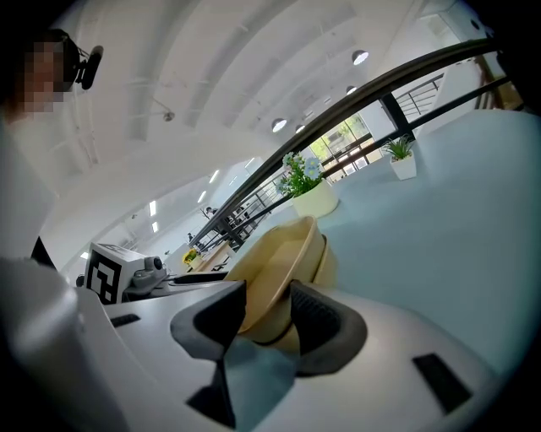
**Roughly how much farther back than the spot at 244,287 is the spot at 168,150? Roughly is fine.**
about 2118 mm

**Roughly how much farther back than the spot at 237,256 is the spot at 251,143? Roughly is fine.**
about 3881 mm

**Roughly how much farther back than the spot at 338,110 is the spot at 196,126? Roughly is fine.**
about 2461 mm

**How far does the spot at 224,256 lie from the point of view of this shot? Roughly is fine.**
about 1035 mm

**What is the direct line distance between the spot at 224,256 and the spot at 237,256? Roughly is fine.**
about 591 mm

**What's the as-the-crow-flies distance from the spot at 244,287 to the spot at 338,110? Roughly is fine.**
about 645 mm

